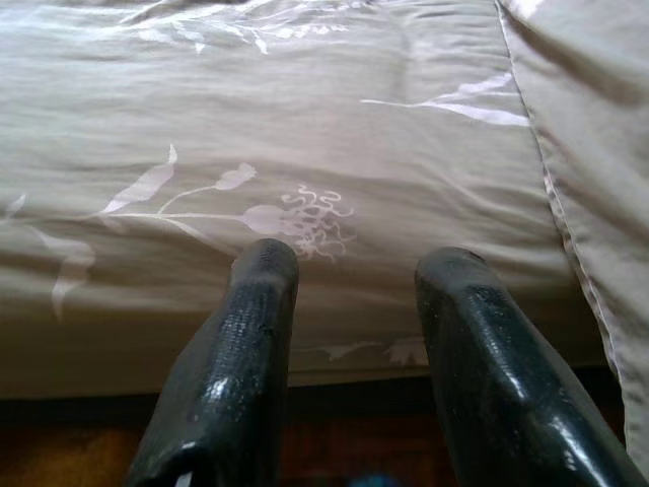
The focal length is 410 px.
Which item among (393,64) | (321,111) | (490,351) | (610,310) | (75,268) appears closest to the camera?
(490,351)

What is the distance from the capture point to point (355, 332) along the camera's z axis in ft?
1.037

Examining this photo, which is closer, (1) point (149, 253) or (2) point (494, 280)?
(2) point (494, 280)

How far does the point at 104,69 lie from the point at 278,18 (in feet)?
0.559

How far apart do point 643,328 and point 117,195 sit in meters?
0.341

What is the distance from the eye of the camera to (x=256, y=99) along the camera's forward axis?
34.0cm

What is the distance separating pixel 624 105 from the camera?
0.842ft

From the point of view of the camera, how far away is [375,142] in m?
0.320

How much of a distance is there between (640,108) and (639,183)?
0.163 feet

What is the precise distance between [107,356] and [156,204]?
0.122m

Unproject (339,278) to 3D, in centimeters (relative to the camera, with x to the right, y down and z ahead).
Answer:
(0.9, 2.6, 28.4)

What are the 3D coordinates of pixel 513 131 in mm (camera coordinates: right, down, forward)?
(151, -88, 326)

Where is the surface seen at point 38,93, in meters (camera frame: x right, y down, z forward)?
(-0.238, -0.121, 0.336)

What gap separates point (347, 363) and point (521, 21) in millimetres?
329

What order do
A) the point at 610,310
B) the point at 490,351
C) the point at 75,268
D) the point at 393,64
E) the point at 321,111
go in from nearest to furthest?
the point at 490,351, the point at 610,310, the point at 75,268, the point at 321,111, the point at 393,64

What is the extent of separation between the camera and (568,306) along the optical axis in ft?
0.965

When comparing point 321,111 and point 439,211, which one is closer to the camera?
point 439,211

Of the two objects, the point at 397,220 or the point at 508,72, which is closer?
the point at 397,220

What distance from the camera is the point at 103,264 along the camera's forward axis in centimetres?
27.4

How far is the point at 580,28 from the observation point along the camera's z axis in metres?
0.294

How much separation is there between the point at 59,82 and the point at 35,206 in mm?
129

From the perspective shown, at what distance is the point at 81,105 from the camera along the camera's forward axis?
0.331 m

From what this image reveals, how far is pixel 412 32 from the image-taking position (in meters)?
0.402
